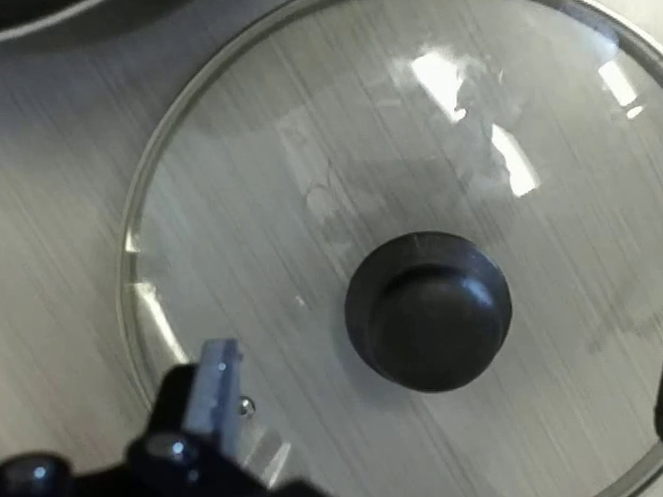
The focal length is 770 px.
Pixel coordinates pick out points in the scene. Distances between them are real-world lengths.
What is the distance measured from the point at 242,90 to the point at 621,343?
18.7 cm

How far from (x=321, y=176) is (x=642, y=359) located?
0.15 meters

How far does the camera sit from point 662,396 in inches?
6.40

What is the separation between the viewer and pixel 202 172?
319mm

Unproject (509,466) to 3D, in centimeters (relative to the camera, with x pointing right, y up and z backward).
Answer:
(7.8, -9.6, -33.7)

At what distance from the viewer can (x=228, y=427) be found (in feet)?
0.42

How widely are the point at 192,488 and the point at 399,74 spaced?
0.23 metres

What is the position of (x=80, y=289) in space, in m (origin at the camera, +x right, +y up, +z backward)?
(-0.110, -0.018, -0.332)

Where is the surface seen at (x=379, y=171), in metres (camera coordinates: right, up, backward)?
(0.019, 0.031, -0.315)

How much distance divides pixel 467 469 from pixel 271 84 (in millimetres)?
186

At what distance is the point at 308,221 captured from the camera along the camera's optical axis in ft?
1.05

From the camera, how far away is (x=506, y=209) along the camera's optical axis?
31.5 centimetres

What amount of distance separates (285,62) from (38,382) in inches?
7.08

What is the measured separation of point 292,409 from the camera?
33.8 centimetres

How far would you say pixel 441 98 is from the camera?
30.7cm

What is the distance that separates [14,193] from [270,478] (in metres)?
0.17

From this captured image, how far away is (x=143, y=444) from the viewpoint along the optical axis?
0.373 ft

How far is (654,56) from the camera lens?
11.80 inches
